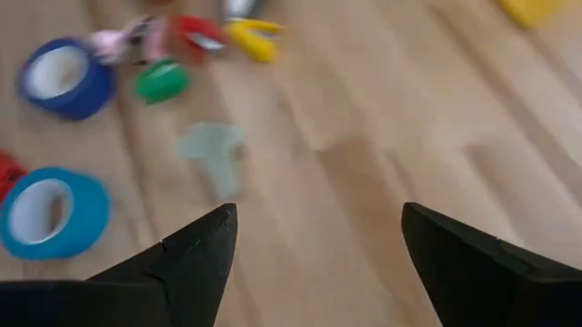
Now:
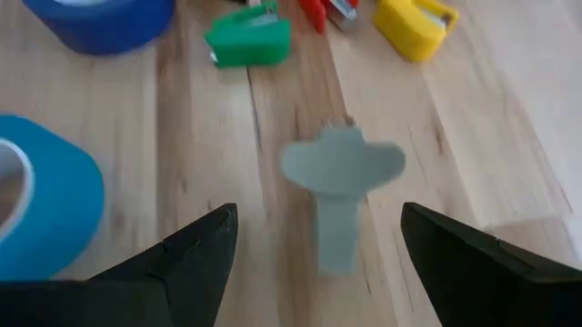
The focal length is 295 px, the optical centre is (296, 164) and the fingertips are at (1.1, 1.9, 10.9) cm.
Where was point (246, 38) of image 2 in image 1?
[156, 85]
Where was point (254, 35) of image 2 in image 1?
[160, 82]
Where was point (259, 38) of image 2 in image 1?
[163, 82]
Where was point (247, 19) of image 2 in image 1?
[154, 73]
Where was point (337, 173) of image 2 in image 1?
[205, 148]
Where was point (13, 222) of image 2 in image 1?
[59, 227]
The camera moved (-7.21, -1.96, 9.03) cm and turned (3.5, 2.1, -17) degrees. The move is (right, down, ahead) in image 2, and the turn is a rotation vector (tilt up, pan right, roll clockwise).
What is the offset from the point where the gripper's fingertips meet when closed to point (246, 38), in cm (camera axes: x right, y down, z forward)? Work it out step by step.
Match in image 1: (156, 85)
Lens distortion: small
Corrected for the turn = (156, 85) rotated by (-3.5, -2.1, 17) degrees = (172, 64)
Disparity in x = 172 − 246 = -74 px
Pixels from centre = 172 − 296 = -124 px
Depth = (focal length × move right − pixels from centre × move ahead) / disparity = (295 × (-7.21) − (-124) × 9.03) / (-74) = (-2126.95 − (-1119.72)) / (-74) = -1007.23 / (-74) = 13.6 cm
Right of the camera = (x − centre x) × depth / focal length = (246 − 296) × 13.6 / 295 = -2.3 cm
Down from the camera = (y − centre y) × depth / focal length = (38 − 164) × 13.6 / 295 = -5.8 cm
From the fingertips = (right, down, depth) − fingertips = (-2.3, -5.8, 13.6) − (1.1, 1.9, 10.9) = (-3.4, -7.7, 2.7) cm
Is that point where the fingertips would close? no
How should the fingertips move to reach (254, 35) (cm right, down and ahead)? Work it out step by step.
Match in image 1: (160, 82)
Lens distortion: small
Corrected for the turn = (160, 82) rotated by (-3.5, -2.1, 17) degrees = (177, 62)
Disparity in x = 177 − 254 = -77 px
Pixels from centre = 177 − 296 = -119 px
Depth = (focal length × move right − pixels from centre × move ahead) / disparity = (295 × (-7.21) − (-119) × 9.03) / (-77) = (-2126.95 − (-1074.57)) / (-77) = -1052.38 / (-77) = 13.7 cm
Right of the camera = (x − centre x) × depth / focal length = (254 − 296) × 13.7 / 295 = -2.0 cm
Down from the camera = (y − centre y) × depth / focal length = (35 − 164) × 13.7 / 295 = -6.0 cm
From the fingertips = (right, down, depth) − fingertips = (-2.0, -6.0, 13.7) − (1.1, 1.9, 10.9) = (-3.1, -7.9, 2.8) cm
Is that point where the fingertips would close? no
